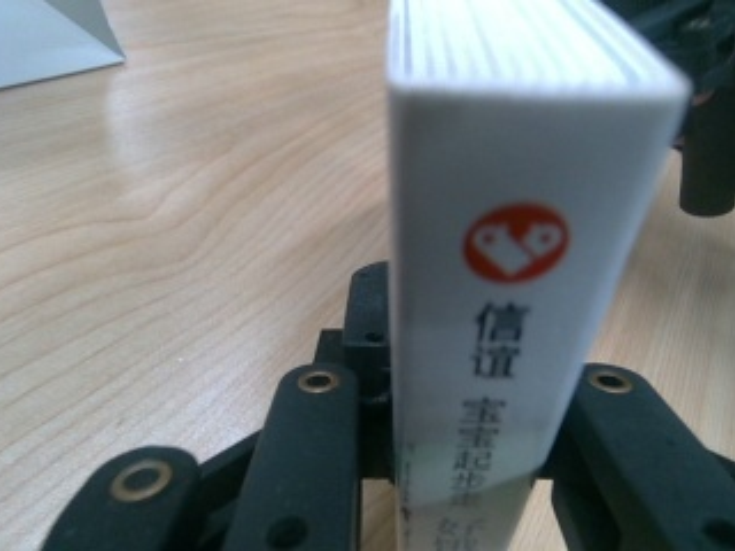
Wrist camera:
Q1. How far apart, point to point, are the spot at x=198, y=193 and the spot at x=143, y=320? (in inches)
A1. Approx. 2.6 in

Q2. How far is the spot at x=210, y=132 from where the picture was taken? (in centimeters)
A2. Approx. 23.5 cm

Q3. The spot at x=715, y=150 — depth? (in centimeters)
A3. Approx. 20.8 cm

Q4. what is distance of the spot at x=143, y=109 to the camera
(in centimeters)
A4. Approx. 23.2 cm

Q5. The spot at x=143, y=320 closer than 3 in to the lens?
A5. No

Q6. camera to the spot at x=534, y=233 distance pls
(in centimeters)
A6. Approx. 4.3 cm

